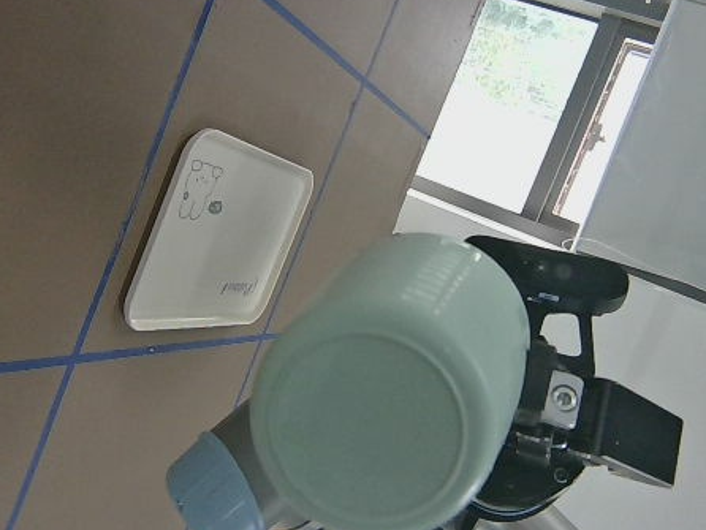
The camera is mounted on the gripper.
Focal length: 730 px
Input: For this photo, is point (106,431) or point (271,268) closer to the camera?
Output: point (106,431)
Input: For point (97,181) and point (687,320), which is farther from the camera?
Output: point (687,320)
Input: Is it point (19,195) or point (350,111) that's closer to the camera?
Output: point (19,195)
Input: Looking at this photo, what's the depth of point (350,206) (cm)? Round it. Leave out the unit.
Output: 118
